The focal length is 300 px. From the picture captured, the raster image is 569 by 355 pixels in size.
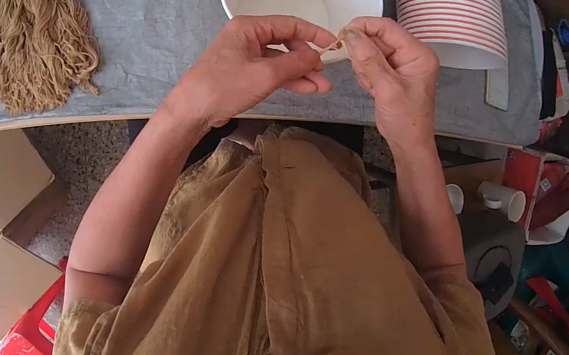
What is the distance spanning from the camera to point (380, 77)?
8.92 inches

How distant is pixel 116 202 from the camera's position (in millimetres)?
230

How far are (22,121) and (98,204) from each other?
28.3cm

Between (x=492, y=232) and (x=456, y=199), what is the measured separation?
0.13 m

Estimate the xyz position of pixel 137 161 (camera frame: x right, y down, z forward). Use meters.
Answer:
(-0.118, -0.014, 0.221)

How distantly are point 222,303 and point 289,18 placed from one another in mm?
229

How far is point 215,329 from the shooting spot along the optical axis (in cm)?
17.7

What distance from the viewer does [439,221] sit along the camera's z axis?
0.31 meters

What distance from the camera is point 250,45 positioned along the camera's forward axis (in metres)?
0.22

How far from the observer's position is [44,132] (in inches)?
34.81

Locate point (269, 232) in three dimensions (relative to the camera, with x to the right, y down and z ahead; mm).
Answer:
(-12, 46, 247)

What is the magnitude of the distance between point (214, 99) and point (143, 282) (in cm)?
13.9

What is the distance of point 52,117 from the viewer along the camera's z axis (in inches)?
13.41

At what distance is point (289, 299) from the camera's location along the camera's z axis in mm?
194

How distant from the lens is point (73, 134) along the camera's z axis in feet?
3.04

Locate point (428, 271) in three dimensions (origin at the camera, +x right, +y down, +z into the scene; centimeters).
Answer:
(18.3, 11.2, 32.6)
